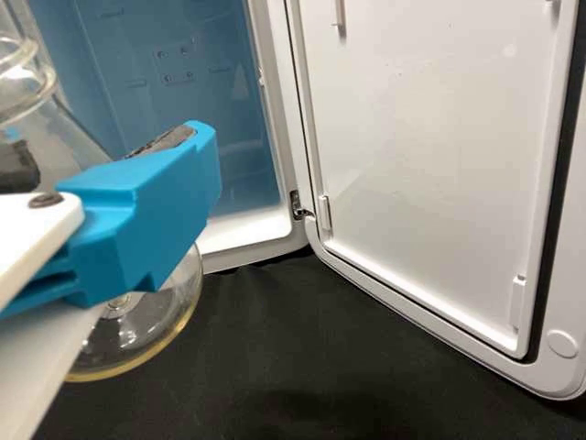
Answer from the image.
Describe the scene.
A gripper with bright blue fingers holds a clear glass flask at the left. Behind it, a white cabinet like a mini fridge stands with its door open, showing a blue-looking interior. Everything rests on a black surface.

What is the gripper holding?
A clear glass flask

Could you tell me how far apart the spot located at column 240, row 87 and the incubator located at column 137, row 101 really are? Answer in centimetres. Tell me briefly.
13.9 centimetres

